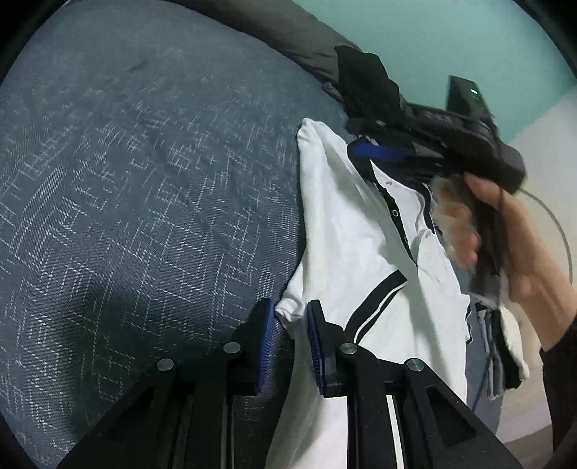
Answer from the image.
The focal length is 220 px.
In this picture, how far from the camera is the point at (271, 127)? 21.5 centimetres
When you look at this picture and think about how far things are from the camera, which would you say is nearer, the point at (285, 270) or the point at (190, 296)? the point at (190, 296)
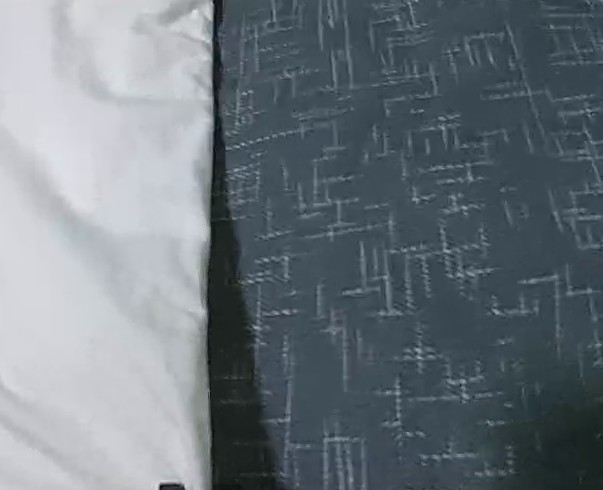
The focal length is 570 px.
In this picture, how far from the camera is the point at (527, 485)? 11.2 centimetres
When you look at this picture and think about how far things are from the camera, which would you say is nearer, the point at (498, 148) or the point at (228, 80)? the point at (498, 148)
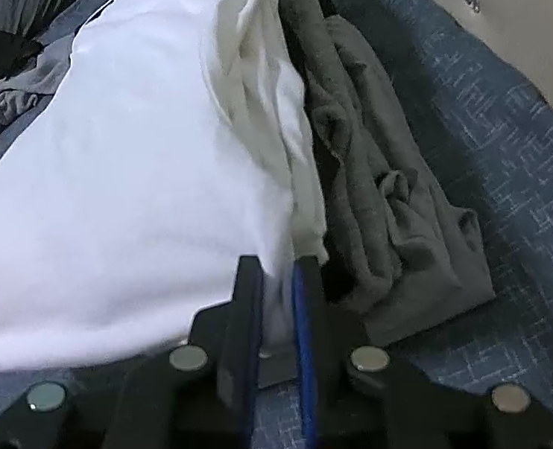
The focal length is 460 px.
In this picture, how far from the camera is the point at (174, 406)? 6.9 centimetres
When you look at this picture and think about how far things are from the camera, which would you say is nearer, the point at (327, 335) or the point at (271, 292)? the point at (327, 335)
